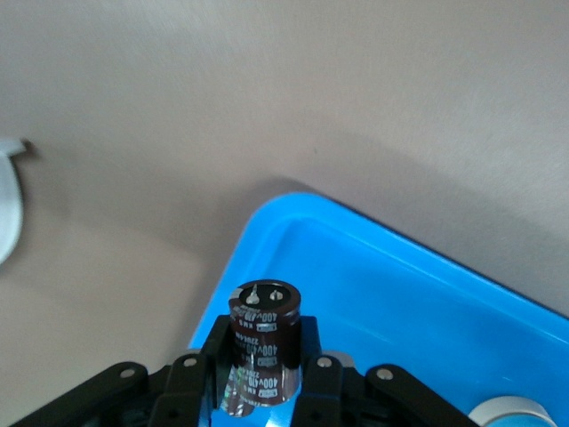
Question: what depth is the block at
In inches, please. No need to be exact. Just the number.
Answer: No block in this image.

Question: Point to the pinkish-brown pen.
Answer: Pinkish-brown pen not visible.

Question: At which pixel can you see the electrolytic capacitor, and how far away, in inches?
Answer: (263, 342), 5 inches

